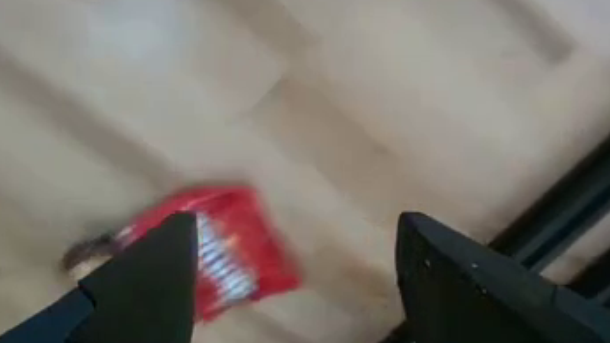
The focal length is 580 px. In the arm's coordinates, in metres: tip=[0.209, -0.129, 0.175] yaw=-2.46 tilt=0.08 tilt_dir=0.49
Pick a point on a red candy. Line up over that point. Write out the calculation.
Red candy: pixel (225, 257)
Going straight down, the gripper lands at: (309, 58)
Gap right in the image ≈ -0.042 m
Gap up in the image ≈ -0.107 m
Image right, in the arm's axes = (cos(yaw), sin(yaw)) = (cos(-2.46), sin(-2.46)) = (-0.777, -0.630)
Image up, in the arm's axes = (-sin(yaw), cos(yaw)) = (0.630, -0.777)
Move = gap right × image right + gap up × image up = -0.042 × (-0.777, -0.630) + (-0.107) × (0.630, -0.777) = (-0.035, 0.110) m
Goal = tip + move = (0.209, -0.129) + (-0.035, 0.110) = (0.174, -0.019) m
Distance to move = √((-0.035)² + 0.110²) = 0.115 m
Lined up before moving (within 0.02 m)? 0.115 ≥ 0.02, so no
